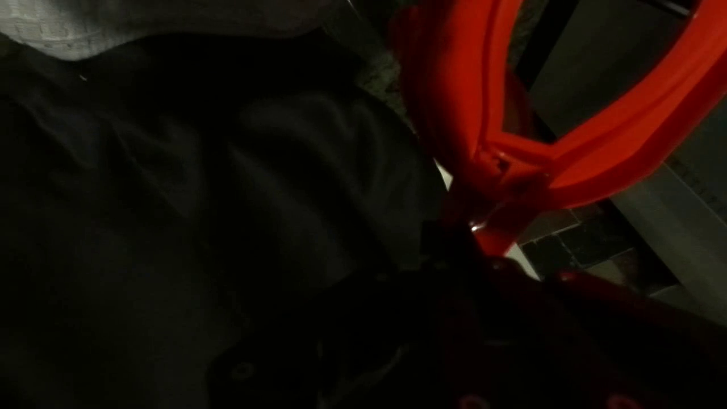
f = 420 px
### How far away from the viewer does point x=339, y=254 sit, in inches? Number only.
15.5

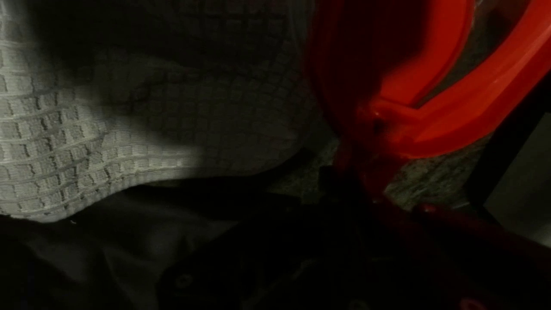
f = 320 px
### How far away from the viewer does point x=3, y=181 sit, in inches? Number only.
7.6

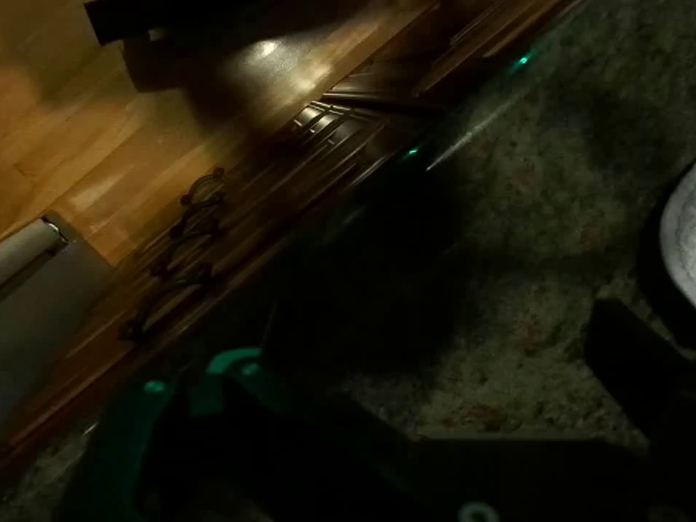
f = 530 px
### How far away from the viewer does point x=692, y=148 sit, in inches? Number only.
13.4

